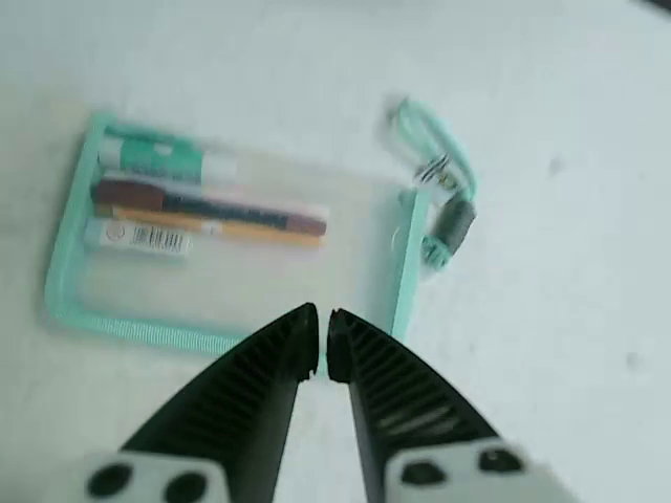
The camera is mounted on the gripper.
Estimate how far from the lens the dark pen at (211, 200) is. ~298mm.
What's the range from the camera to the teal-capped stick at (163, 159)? ~292mm.
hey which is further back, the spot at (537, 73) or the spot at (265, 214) The spot at (537, 73).
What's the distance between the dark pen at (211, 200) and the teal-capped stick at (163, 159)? ~37mm.
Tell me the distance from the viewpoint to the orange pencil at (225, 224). ~298mm.
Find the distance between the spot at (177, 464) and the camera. ~77mm.
